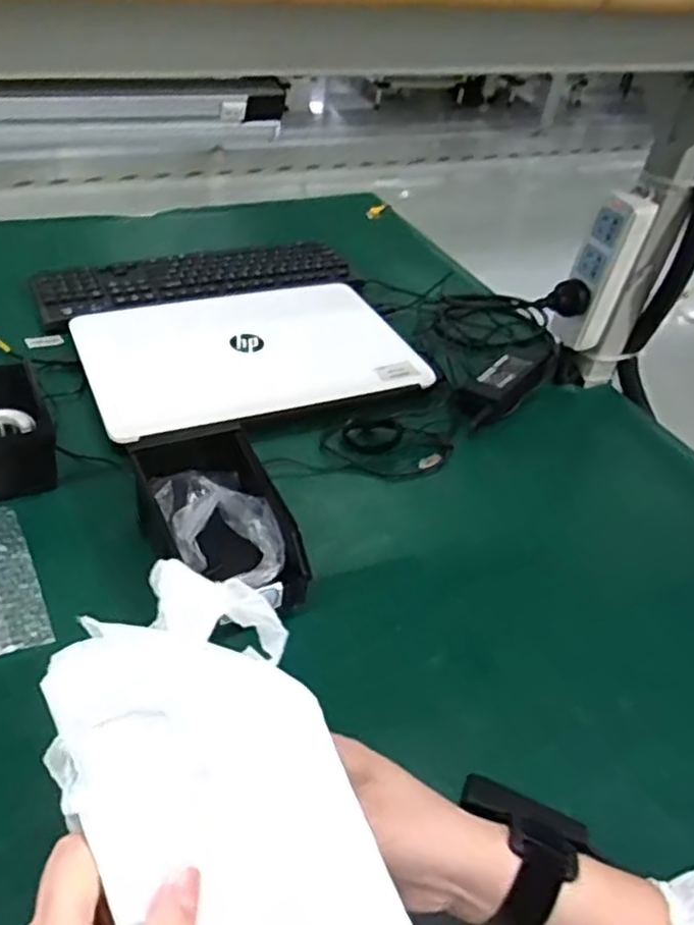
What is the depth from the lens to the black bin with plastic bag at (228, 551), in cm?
62.3
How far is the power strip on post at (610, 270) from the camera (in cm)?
77.1
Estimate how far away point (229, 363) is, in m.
0.84
